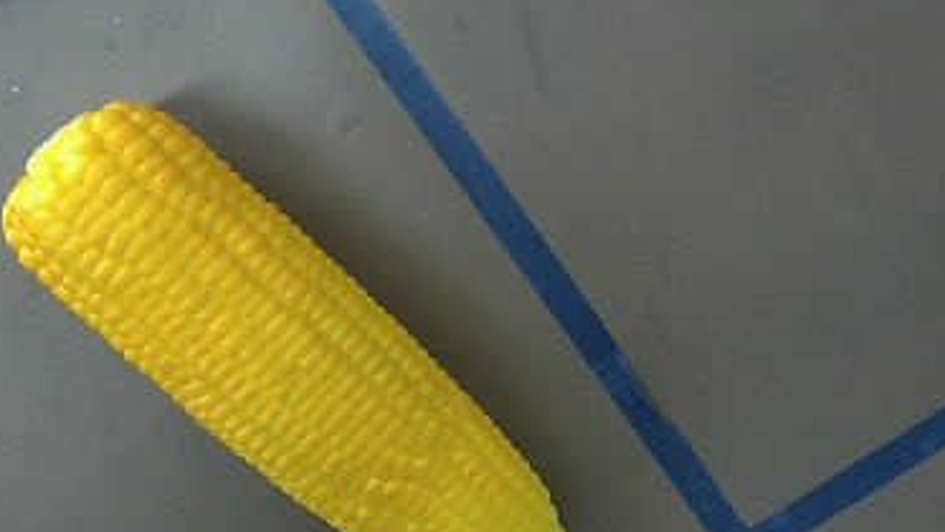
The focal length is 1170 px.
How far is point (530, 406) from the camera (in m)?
0.316
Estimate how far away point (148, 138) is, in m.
0.271
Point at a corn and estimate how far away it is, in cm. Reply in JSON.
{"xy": [130, 216], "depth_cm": 26.4}
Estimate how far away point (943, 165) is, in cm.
30.4
